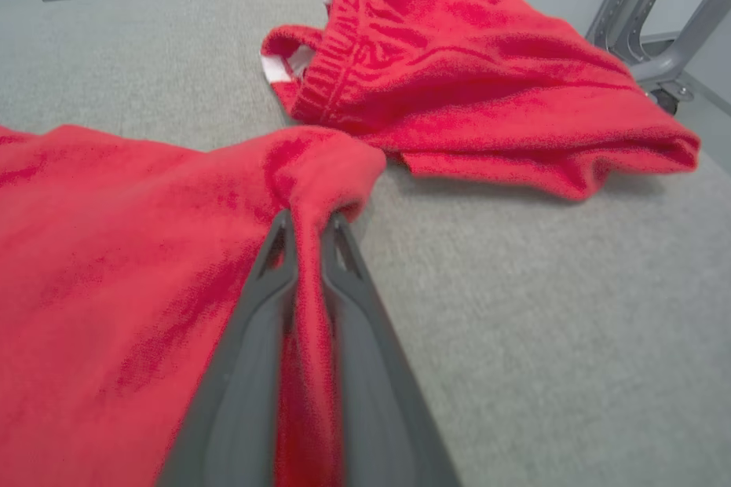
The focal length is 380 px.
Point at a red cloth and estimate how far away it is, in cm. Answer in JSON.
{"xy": [460, 79], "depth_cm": 15.4}
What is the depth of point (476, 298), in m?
0.139
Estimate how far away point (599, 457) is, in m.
0.108
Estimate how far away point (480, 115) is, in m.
0.163
